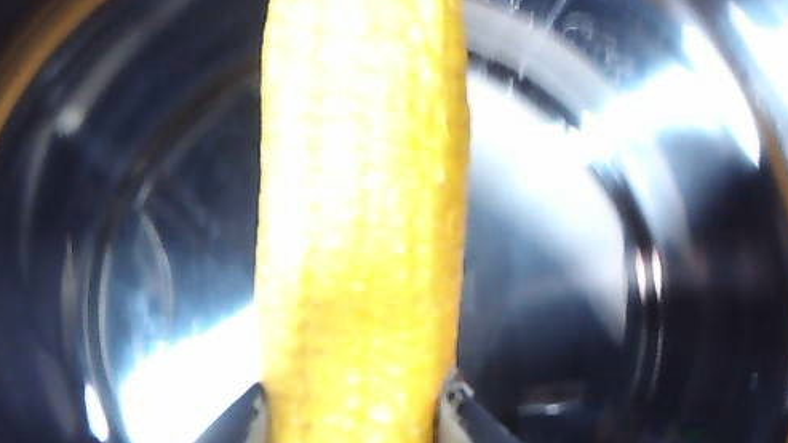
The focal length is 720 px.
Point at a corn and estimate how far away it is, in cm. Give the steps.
Pixel: (365, 157)
Opposite edges: (258, 246), (461, 252)
Apparent size = sqrt((461 - 258)^2 + (252 - 246)^2) = 203 px
Real size: about 3.3 cm
Distance from the camera = focal length * real size / apparent size = 720 * 3.3 / 203 = 11.7 cm
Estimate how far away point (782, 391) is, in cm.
18.4
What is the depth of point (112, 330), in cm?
19.5
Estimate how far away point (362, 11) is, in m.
0.109
